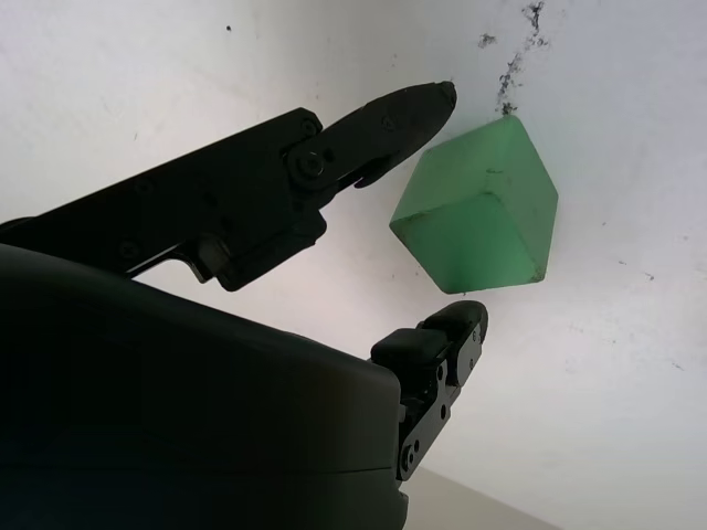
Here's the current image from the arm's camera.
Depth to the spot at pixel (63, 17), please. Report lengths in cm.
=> Approximately 22.8 centimeters
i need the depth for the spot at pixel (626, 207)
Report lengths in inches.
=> Approximately 7.3 inches
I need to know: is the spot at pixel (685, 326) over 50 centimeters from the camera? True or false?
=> False
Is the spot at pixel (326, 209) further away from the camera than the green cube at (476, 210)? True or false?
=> True
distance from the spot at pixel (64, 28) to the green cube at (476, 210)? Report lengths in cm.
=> Approximately 24.4 centimeters
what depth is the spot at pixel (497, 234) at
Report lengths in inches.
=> Approximately 6.2 inches
